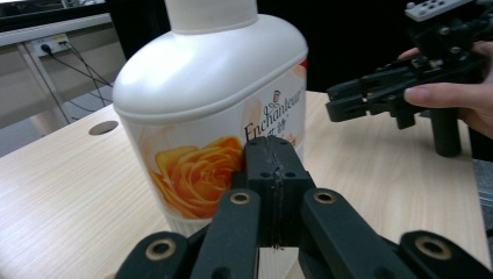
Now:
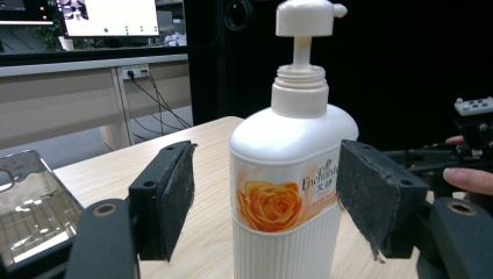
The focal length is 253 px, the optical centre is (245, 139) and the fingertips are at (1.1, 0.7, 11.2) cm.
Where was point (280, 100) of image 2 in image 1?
[180, 8]
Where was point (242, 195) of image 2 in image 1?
[158, 177]
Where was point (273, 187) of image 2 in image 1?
[201, 152]
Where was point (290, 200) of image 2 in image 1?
[232, 164]
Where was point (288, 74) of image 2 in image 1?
out of view
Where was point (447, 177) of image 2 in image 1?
[408, 98]
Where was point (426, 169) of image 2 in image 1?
[385, 94]
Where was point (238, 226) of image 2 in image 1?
[171, 219]
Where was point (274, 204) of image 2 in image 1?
[210, 176]
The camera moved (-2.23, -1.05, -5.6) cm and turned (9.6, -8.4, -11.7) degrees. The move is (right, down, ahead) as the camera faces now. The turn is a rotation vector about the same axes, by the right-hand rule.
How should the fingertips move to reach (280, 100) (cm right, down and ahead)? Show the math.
Same point in image 1: (180, 8)
Lens distortion: small
Corrected for the turn = (180, 8) rotated by (-9.6, 8.4, 11.7) degrees = (242, 54)
Disparity in y = 54 - 100 = -46 px
Pixels from centre = 54 - 139 = -85 px
Depth = (focal length * move down - pixels from centre * move ahead) / disparity = (253 * (-1.05) - (-85) * (-5.6)) / (-46) = (-265.65 - 476) / (-46) = -741.65 / (-46) = 16.1 cm
Right of the camera = (x - centre x) * depth / focal length = (280 - 245) * 16.1 / 253 = 2.2 cm
Down from the camera = (y - centre y) * depth / focal length = (100 - 139) * 16.1 / 253 = -2.5 cm
Offset = (right, down, depth) - fingertips = (2.2, -2.5, 16.1) - (1.1, 0.7, 11.2) = (1.1, -3.2, 4.9) cm
Is that point where the fingertips would close? no
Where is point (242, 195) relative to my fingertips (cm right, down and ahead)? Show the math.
Same point in image 1: (158, 177)
Lens distortion: small
Corrected for the turn = (158, 177) rotated by (-9.6, 8.4, 11.7) degrees = (185, 204)
Disparity in x = 185 - 242 = -57 px
Pixels from centre = 185 - 245 = -60 px
Depth = (focal length * move right - pixels from centre * move ahead) / disparity = (253 * (-2.23) - (-60) * (-5.6)) / (-57) = (-564.19 - 336) / (-57) = -900.19 / (-57) = 15.8 cm
Right of the camera = (x - centre x) * depth / focal length = (242 - 245) * 15.8 / 253 = -0.2 cm
Down from the camera = (y - centre y) * depth / focal length = (195 - 139) * 15.8 / 253 = 3.5 cm
Offset = (right, down, depth) - fingertips = (-0.2, 3.5, 15.8) - (1.1, 0.7, 11.2) = (-1.3, 2.8, 4.6) cm
Is that point where the fingertips would close? no
